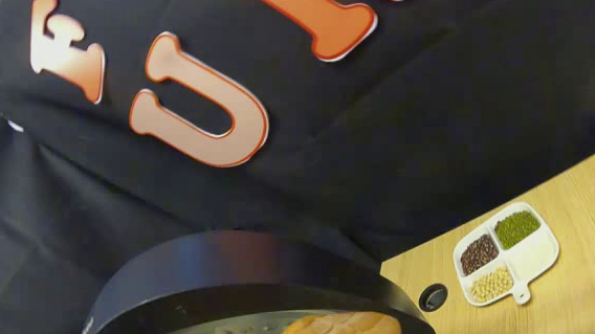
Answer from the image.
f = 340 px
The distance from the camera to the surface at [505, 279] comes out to 38.5 centimeters.
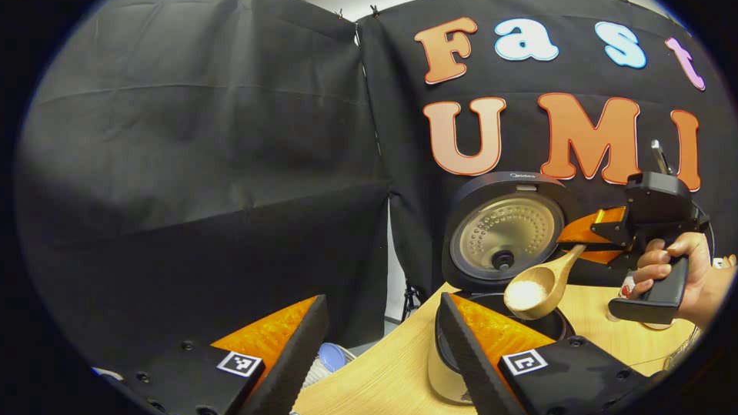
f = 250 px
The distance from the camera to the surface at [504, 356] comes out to 7.0 centimeters.
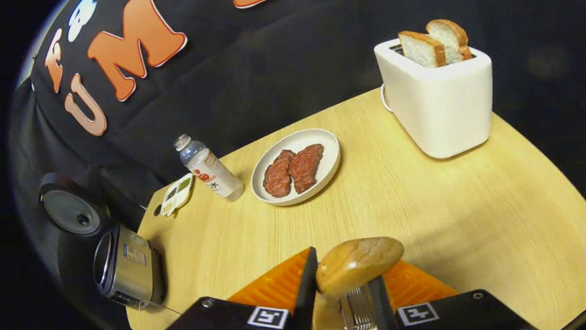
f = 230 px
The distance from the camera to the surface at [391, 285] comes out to 9.0 centimeters.
